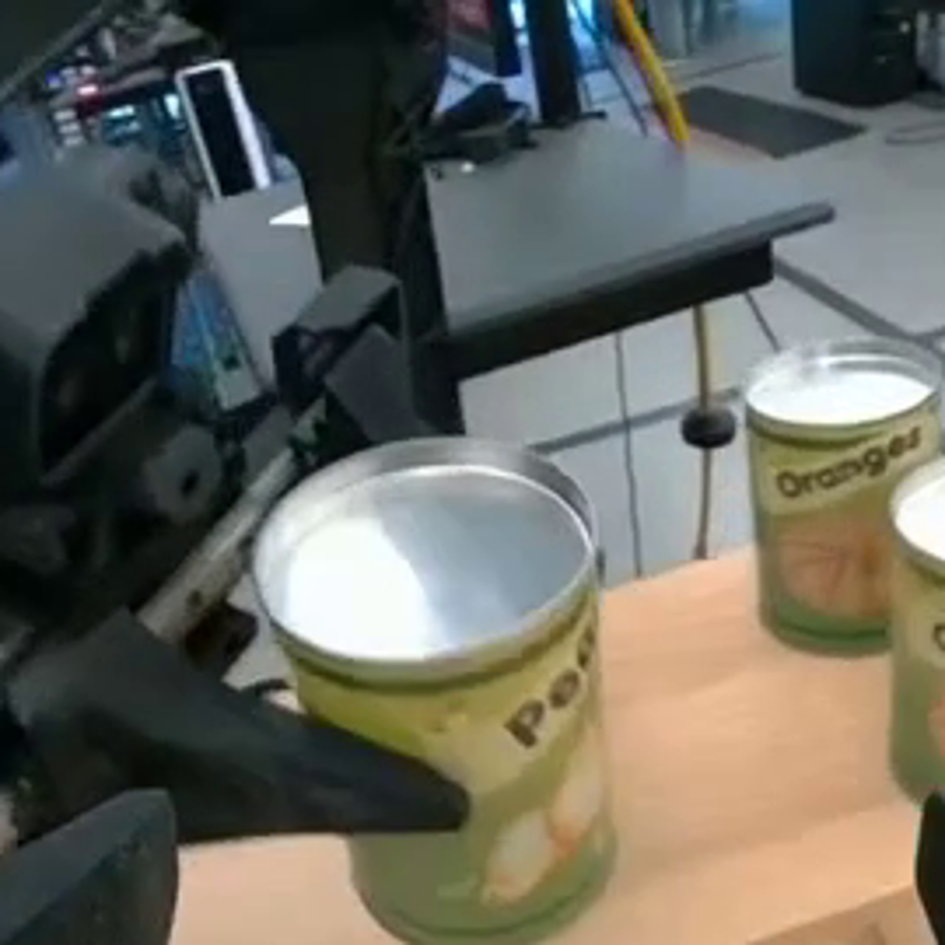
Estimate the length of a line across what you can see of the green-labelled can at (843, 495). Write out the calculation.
True span: about 11.3 cm
Edge pixels: (843, 344), (843, 652)
Apparent span = 652 - 344 = 308 px
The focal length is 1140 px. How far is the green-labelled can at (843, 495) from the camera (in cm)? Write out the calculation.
Distance from the camera = focal length * true span / apparent span = 1140 * 11.3 / 308 = 41.8 cm
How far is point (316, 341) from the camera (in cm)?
27.6
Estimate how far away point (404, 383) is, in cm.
27.8
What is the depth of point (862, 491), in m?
0.390
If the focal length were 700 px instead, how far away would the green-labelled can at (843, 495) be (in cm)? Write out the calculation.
Distance from the camera = focal length * true span / apparent span = 700 * 11.3 / 308 = 25.7 cm
